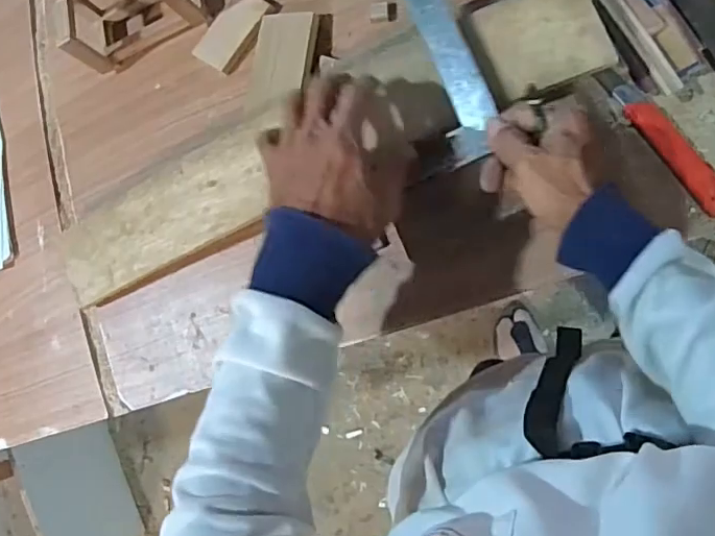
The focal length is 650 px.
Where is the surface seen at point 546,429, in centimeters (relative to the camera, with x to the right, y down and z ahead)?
(11.9, 10.1, 38.5)

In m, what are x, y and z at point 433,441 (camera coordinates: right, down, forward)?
(0.058, 0.134, 0.481)

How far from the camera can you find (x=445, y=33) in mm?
465

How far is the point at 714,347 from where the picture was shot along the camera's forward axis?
33.4cm

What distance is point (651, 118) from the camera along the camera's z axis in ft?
1.64

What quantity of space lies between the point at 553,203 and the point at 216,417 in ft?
0.82

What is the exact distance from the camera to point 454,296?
1.821 ft

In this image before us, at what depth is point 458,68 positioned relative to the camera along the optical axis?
460mm

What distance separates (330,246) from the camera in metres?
0.42

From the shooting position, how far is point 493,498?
34.9cm

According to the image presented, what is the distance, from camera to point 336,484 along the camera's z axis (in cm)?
134.5

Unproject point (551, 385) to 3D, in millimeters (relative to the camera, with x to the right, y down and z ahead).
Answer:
(139, 83, 442)

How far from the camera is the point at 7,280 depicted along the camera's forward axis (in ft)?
2.19
